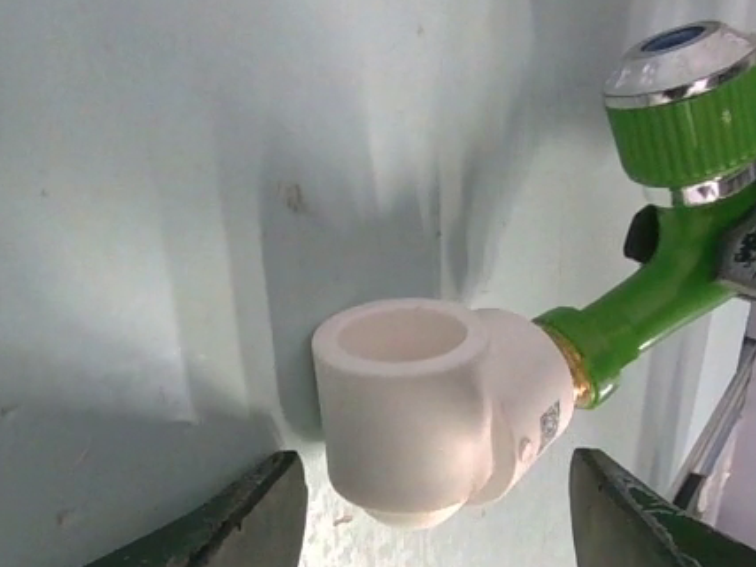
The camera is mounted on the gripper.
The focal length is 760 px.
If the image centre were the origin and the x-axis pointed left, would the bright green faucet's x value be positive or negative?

Negative.

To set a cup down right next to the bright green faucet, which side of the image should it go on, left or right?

Right.

